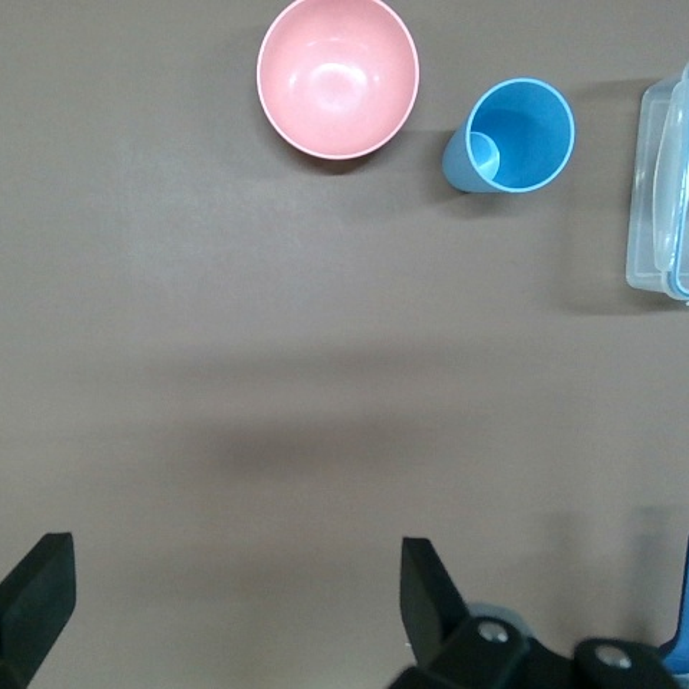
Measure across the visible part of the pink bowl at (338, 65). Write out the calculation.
True size ≈ 13.5 cm
Edge pixels: (257, 79), (418, 79)
Size in the image = 418 - 257 = 161 px
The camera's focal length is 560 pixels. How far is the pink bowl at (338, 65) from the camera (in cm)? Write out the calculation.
Distance = focal length × true size / size in the image = 560 × 13.5 / 161 = 47.0 cm
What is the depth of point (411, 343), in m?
0.55
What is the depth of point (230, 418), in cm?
55.3
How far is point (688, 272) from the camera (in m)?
0.48
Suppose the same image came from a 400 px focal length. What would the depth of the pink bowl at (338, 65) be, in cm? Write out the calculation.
Distance = focal length × true size / size in the image = 400 × 13.5 / 161 = 33.5 cm
